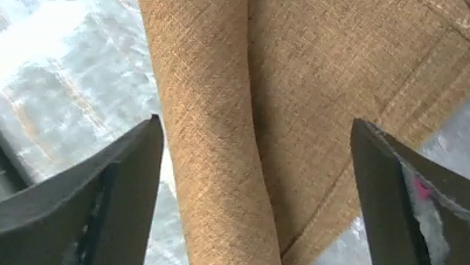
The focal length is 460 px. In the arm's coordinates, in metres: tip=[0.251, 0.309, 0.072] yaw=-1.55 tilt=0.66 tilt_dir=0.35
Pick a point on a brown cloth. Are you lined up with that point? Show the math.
Brown cloth: pixel (296, 22)
Spot straight below the gripper: (290, 81)
Gap right in the picture ≈ 0.004 m
Gap up in the picture ≈ 0.027 m
Picture right, in the arm's axes = (cos(yaw), sin(yaw)) = (cos(-1.55), sin(-1.55)) = (0.021, -1.000)
Picture up, in the arm's axes = (-sin(yaw), cos(yaw)) = (1.000, 0.021)
Move = gap right · picture right + gap up · picture up = 0.004 · (0.021, -1.000) + 0.027 · (1.000, 0.021) = (0.027, -0.003) m
Goal = tip + move = (0.251, 0.309) + (0.027, -0.003) = (0.278, 0.306) m
Distance to move = √(0.027² + (-0.003)²) = 0.027 m
Lined up (within 0.02 m)? 0.027 ≥ 0.02, so no
